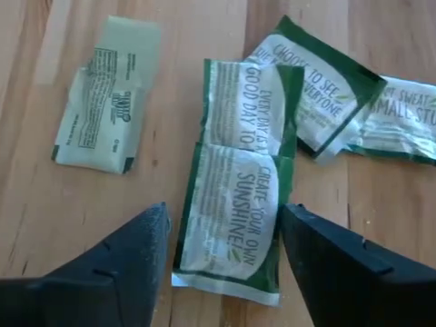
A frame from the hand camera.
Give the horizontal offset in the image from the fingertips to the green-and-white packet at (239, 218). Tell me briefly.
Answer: Approximately 0.4 cm right.
